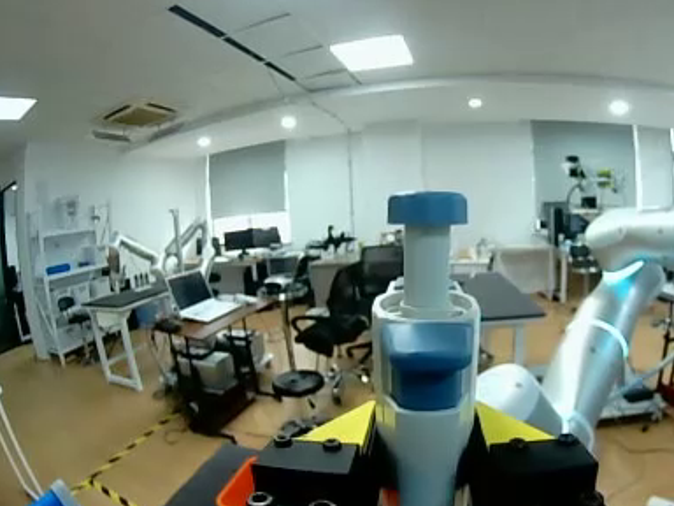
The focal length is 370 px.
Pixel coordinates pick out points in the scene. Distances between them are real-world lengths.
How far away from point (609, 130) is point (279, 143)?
4.995 m

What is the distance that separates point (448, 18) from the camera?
2166 millimetres

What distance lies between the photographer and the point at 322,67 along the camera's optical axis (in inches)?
123.72

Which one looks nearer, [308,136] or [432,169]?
[432,169]

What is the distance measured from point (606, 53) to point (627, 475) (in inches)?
124.78

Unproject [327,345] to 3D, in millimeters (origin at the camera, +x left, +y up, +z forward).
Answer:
(68, -547, 2192)

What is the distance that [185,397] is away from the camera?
227.6cm

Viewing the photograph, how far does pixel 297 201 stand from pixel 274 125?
1.334 m

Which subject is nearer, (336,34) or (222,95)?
(336,34)

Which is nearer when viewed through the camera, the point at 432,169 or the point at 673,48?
the point at 673,48

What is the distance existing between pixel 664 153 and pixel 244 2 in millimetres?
5742

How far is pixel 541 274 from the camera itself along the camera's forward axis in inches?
177.46

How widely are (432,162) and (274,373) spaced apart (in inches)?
138.25

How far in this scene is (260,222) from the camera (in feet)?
19.084

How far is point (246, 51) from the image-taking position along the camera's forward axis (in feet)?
8.637

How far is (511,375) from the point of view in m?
0.333

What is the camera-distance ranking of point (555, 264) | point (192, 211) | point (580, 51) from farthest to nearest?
point (192, 211), point (555, 264), point (580, 51)

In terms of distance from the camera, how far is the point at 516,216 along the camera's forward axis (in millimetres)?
4718

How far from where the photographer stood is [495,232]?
481.0cm

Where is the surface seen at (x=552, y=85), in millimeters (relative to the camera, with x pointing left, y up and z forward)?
(-2063, 1751, 3032)

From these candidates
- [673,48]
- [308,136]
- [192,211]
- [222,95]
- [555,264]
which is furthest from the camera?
[192,211]

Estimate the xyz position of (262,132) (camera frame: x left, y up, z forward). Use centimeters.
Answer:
(108.6, 164.6, 494.3)

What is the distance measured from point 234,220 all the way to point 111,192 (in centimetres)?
212.0
